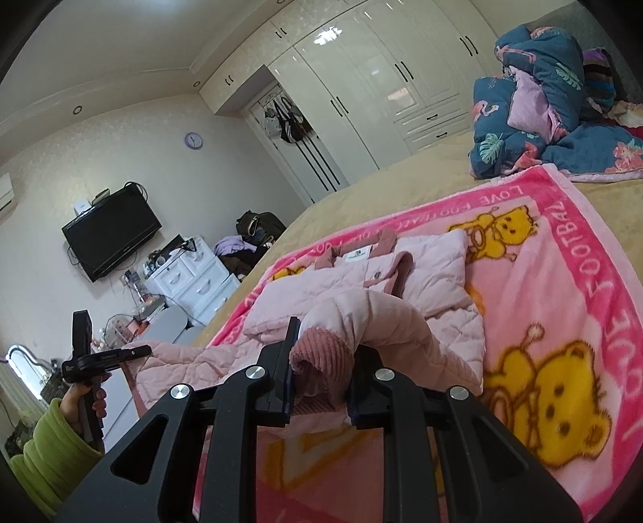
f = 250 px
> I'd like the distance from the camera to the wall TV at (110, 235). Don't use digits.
one hundred thirty-six centimetres
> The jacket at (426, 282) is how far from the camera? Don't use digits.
thirty-six centimetres
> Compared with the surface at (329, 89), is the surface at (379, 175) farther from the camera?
no
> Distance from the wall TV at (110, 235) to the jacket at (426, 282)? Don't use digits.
two hundred three centimetres
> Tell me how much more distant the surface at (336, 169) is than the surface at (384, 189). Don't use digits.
two hundred eleven centimetres
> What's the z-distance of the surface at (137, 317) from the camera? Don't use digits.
one hundred thirty-nine centimetres
